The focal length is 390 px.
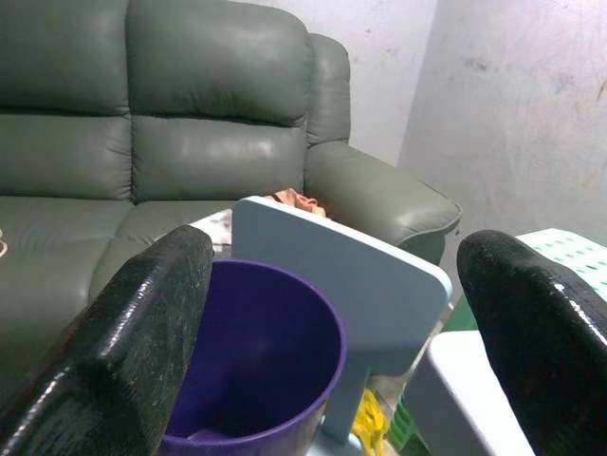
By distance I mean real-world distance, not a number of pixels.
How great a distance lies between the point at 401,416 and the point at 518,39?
1059mm

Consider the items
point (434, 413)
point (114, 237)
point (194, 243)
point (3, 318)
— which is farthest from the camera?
point (114, 237)

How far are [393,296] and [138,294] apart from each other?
49.1cm

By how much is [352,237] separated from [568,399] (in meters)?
0.478

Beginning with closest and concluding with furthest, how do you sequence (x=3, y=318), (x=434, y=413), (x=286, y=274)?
(x=434, y=413)
(x=286, y=274)
(x=3, y=318)

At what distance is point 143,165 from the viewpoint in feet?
3.555

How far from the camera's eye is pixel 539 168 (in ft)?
3.269

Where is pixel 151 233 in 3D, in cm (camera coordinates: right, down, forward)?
(-35.1, 2.4, 88.2)

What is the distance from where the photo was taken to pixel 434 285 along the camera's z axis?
49.1cm

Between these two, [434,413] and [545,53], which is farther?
[545,53]

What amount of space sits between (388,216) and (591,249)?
1.284ft

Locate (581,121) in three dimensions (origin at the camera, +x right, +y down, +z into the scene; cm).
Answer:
(66.2, -24.1, 89.8)

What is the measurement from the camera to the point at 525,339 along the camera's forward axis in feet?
0.237

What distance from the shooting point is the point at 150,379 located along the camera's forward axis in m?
0.064

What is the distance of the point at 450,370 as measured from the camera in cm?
19.8

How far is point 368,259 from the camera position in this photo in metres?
0.533

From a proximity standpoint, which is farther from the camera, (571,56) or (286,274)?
(571,56)

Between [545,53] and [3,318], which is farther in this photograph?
[545,53]

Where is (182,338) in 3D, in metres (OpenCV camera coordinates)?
(-0.025, 0.024, 0.078)

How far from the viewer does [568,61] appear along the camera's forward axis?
93.1 cm

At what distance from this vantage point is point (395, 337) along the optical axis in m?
0.533

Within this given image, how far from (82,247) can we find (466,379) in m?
0.832

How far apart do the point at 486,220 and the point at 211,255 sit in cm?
121.4
